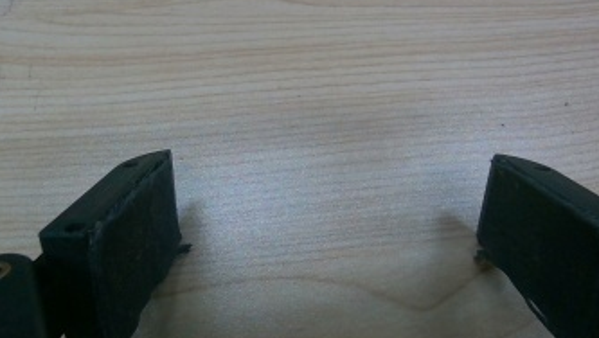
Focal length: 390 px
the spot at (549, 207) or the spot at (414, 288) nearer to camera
the spot at (549, 207)
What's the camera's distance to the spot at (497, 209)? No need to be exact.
9 cm
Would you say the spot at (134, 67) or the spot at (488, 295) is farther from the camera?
the spot at (134, 67)
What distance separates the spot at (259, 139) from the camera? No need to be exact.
12 cm
